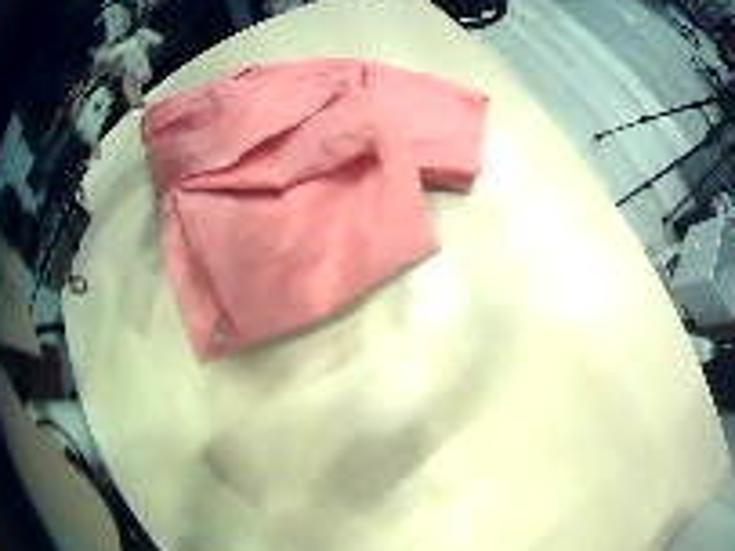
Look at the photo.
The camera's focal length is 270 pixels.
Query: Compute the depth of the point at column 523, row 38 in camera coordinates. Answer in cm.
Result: 127.8 cm.
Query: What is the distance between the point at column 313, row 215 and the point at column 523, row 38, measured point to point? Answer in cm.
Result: 215.9 cm.
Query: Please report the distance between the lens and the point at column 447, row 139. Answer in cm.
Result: 24.8 cm.
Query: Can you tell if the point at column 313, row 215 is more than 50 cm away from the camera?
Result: Nope.
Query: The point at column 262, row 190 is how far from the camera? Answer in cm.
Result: 21.4 cm.
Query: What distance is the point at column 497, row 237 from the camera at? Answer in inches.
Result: 9.4 in.
